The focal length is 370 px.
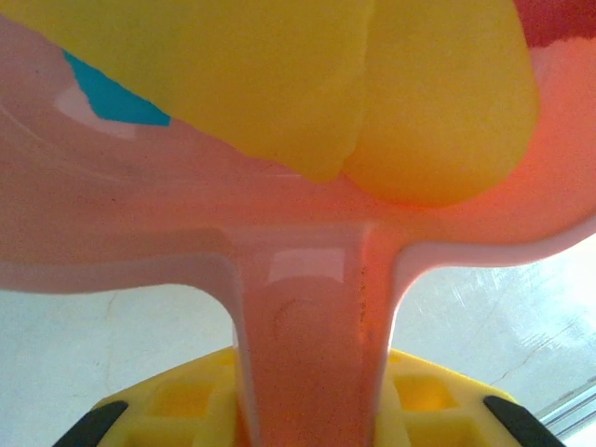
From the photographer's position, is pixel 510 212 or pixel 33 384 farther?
pixel 33 384

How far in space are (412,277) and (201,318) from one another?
0.259 feet

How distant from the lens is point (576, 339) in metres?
0.20

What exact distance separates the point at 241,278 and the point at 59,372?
0.09m

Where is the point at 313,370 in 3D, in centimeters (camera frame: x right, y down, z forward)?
(0.3, 2.6, 6.4)

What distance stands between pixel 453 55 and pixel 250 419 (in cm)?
8.1

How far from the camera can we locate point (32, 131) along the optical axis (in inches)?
2.95

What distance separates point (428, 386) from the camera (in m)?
0.07

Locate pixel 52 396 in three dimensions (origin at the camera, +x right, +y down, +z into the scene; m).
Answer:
(-0.081, 0.057, 0.119)

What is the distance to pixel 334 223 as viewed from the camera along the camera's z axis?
6.7 centimetres

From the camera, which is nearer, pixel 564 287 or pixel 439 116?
pixel 439 116

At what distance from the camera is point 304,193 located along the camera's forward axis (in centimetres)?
7.8

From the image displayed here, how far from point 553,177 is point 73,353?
137 mm

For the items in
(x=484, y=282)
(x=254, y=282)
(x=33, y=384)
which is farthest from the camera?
(x=484, y=282)

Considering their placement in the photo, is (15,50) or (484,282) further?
(484,282)

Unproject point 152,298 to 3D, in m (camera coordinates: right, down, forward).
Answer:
(-0.044, 0.023, 0.109)

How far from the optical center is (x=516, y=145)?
79mm

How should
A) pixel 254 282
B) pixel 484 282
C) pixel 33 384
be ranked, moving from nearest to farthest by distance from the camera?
pixel 254 282
pixel 33 384
pixel 484 282

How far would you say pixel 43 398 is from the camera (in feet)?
0.39

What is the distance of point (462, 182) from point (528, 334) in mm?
143

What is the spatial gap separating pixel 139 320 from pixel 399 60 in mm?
102

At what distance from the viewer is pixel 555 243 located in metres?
0.06

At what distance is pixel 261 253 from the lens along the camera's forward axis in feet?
0.20
